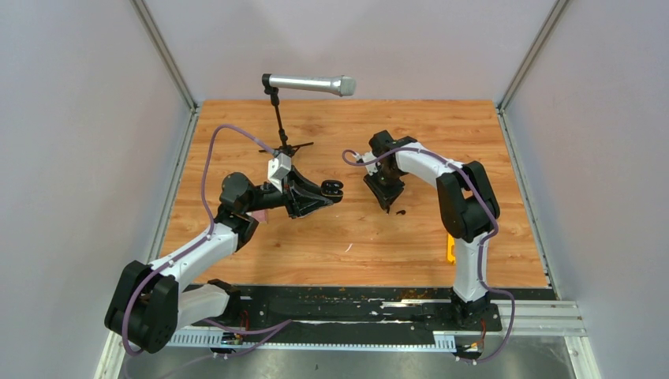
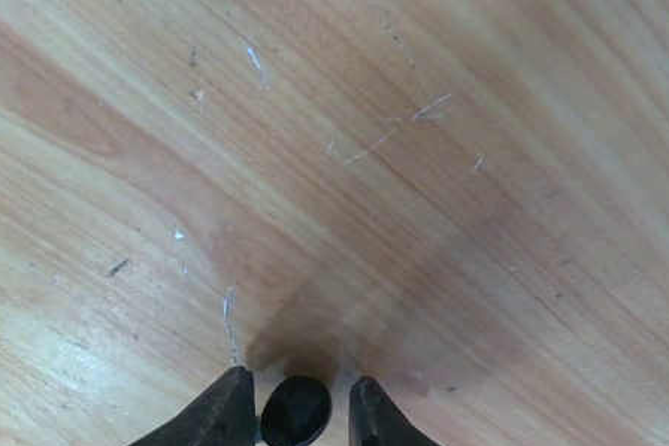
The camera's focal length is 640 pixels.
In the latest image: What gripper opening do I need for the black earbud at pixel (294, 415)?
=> The black earbud at pixel (294, 415) is roughly 2cm across.
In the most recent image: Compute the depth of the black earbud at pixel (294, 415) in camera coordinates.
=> Relative to the camera, the black earbud at pixel (294, 415) sits at a depth of 15cm.
